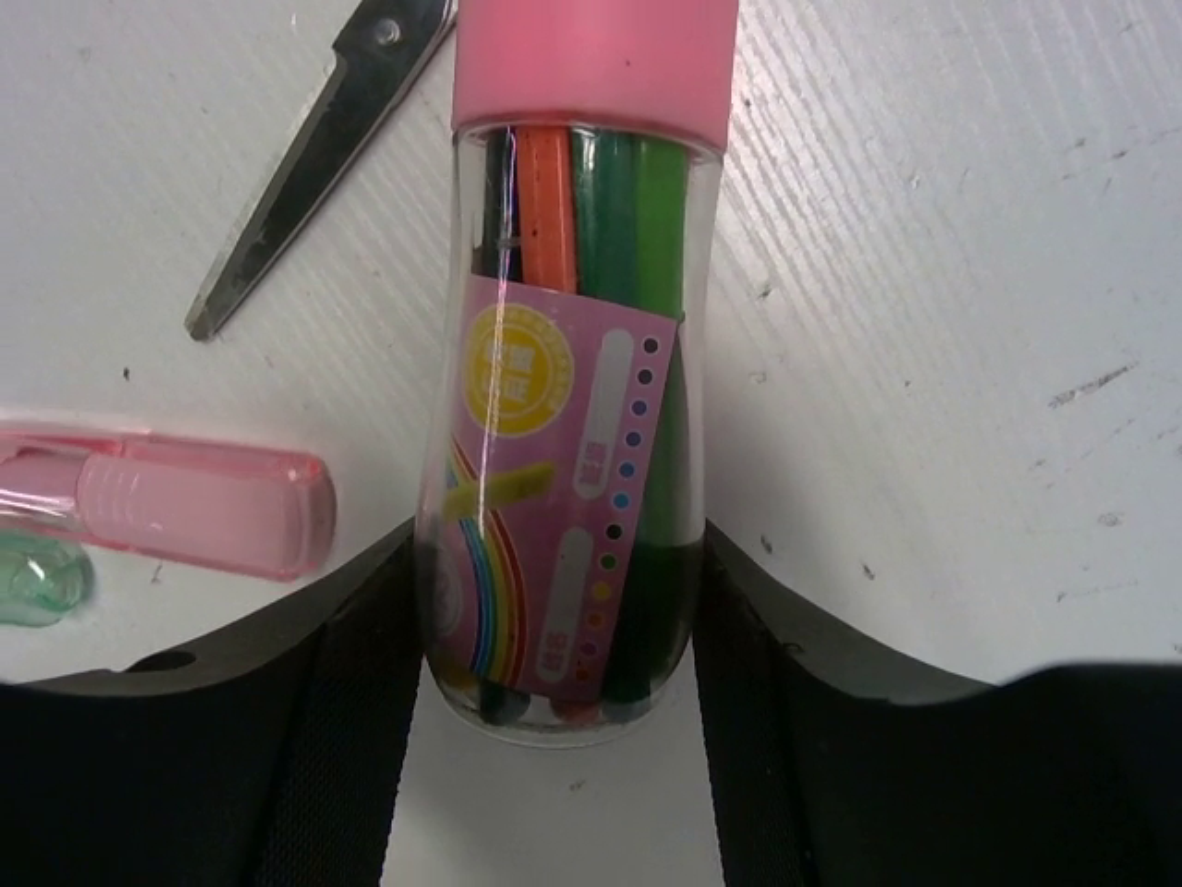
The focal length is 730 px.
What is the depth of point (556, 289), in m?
0.10
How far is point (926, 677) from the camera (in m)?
0.07
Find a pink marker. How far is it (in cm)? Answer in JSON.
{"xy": [235, 509], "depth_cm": 15.2}
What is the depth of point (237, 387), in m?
0.15
